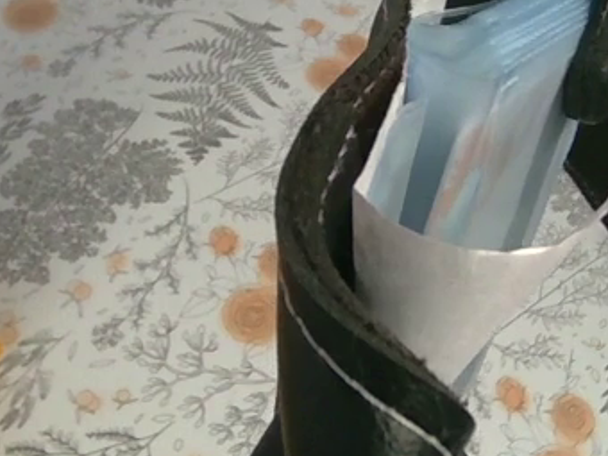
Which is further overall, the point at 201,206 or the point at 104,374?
the point at 201,206

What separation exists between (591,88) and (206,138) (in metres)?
0.452

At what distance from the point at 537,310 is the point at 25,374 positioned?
315 mm

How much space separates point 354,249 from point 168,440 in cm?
37.7

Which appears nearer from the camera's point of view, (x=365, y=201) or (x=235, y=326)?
(x=365, y=201)

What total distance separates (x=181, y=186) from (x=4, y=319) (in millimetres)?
137

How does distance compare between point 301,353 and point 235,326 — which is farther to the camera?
point 235,326

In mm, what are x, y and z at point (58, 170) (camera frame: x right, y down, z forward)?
(-162, -39, 522)

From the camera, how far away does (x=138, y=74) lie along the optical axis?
57.7 cm

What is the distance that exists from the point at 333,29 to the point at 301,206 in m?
0.581

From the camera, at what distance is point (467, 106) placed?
9.3 cm

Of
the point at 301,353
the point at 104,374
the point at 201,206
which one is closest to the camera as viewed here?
the point at 301,353

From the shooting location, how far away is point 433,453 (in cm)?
6.3

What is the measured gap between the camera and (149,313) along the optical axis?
0.474 m

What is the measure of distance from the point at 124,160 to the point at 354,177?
18.45 inches

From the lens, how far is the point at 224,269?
0.497 meters

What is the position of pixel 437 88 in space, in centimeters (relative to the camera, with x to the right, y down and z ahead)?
(1.6, -1.7, 9.2)

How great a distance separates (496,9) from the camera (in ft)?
0.332

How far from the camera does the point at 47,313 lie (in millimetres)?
466

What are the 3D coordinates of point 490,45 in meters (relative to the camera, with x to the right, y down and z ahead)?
(0.024, -0.023, 0.095)

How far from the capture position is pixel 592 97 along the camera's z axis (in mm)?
118

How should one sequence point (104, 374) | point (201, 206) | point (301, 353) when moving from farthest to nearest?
point (201, 206), point (104, 374), point (301, 353)

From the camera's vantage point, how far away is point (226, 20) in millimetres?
620
